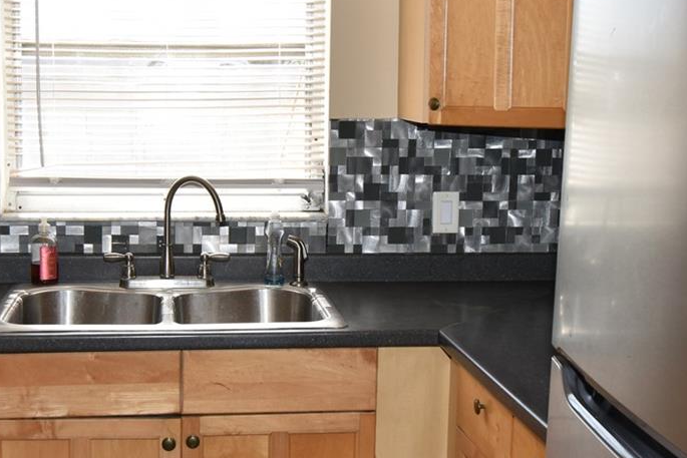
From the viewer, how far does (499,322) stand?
99.2 inches

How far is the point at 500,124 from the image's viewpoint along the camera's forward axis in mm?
2635

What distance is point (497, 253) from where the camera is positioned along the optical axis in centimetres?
304

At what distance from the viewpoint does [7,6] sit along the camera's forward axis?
9.08ft

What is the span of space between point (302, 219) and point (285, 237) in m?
0.07

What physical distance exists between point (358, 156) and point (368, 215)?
170 mm

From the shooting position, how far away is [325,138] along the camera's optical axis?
293 cm

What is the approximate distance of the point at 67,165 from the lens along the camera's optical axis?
2.85 metres

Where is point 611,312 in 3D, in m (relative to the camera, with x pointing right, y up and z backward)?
(0.34, -0.11, -1.37)

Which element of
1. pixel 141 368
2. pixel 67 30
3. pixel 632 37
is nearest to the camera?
pixel 632 37

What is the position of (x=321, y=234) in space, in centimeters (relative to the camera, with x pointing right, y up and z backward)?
(-6, -1, -295)

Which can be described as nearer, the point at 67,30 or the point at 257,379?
the point at 257,379

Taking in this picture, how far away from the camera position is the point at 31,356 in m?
2.29

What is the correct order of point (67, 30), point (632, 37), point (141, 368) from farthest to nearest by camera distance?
point (67, 30)
point (141, 368)
point (632, 37)

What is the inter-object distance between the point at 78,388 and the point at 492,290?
1189 mm

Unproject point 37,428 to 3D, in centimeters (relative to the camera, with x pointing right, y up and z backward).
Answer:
(-69, -45, -230)

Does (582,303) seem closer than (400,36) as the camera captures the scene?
Yes

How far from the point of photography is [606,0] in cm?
139

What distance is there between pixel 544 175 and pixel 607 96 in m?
1.68

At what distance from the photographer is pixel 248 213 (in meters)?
2.94

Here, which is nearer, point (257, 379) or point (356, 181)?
point (257, 379)

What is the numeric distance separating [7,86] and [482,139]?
1.33 m

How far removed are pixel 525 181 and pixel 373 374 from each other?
0.90 metres
